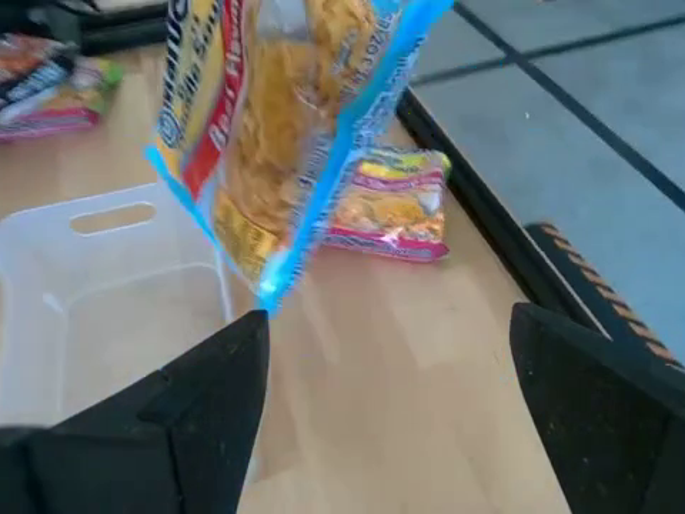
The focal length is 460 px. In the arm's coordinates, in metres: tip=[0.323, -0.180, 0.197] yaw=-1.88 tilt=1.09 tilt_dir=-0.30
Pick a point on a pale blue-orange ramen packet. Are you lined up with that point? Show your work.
Pale blue-orange ramen packet: at (287, 69)
Where the gripper would land if it went straight down: below the image
Error right in the image ≈ -0.026 m
Error up in the image ≈ 0.074 m
Image right, in the arm's axes = (cos(yaw), sin(yaw)) = (cos(-1.88), sin(-1.88)) = (-0.304, -0.953)
Image up, in the arm's axes = (-sin(yaw), cos(yaw)) = (0.953, -0.304)
Move = error right · image right + error up · image up = -0.026 · (-0.304, -0.953) + 0.074 · (0.953, -0.304) = (0.078, 0.002) m
Target = tip + move = (0.323, -0.180) + (0.078, 0.002) = (0.401, -0.178) m
Length of the move = √(0.078² + 0.002²) = 0.078 m
Lined up (within 0.02 m)? 0.078 ≥ 0.02, so no
